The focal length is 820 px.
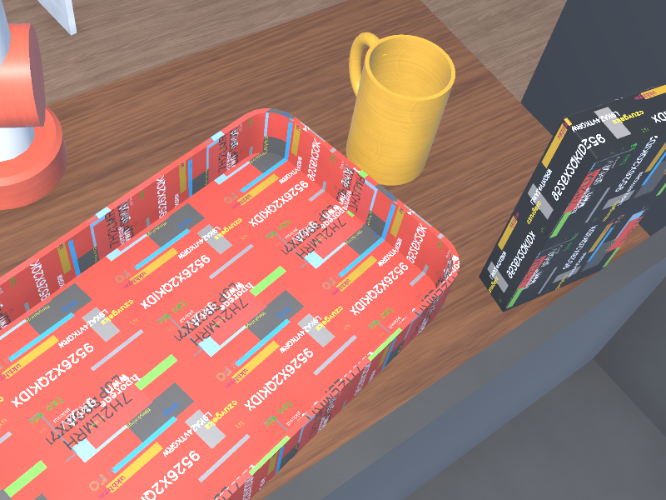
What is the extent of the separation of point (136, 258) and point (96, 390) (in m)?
0.10

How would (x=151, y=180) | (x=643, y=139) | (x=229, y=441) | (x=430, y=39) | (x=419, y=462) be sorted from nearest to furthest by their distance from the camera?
(x=419, y=462)
(x=643, y=139)
(x=229, y=441)
(x=151, y=180)
(x=430, y=39)

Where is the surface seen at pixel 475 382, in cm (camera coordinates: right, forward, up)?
(6.6, 38.1, -6.1)

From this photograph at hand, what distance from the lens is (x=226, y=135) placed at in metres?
0.60

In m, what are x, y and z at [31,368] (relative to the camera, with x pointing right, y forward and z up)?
(-0.195, 0.532, -0.077)

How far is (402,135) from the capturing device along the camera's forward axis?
0.61m

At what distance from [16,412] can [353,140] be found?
31.4 centimetres

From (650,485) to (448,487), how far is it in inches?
5.42

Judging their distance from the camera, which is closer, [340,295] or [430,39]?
[340,295]

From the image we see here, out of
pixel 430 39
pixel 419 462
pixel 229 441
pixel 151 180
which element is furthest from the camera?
pixel 430 39

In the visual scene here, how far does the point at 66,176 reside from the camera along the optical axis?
62.3 centimetres

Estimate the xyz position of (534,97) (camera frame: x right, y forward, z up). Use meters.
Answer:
(0.287, 1.173, 0.217)

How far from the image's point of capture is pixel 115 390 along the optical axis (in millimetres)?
532

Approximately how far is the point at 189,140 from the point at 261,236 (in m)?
0.11

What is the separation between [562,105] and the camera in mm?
1132

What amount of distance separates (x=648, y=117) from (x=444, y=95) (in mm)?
153

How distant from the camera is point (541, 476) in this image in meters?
0.54

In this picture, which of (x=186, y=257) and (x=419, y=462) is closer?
(x=419, y=462)

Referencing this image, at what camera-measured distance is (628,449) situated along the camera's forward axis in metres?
0.56

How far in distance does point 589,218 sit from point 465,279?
11.6cm

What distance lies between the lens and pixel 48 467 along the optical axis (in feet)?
1.64

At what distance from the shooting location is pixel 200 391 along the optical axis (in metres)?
0.54

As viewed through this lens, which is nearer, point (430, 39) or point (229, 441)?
point (229, 441)
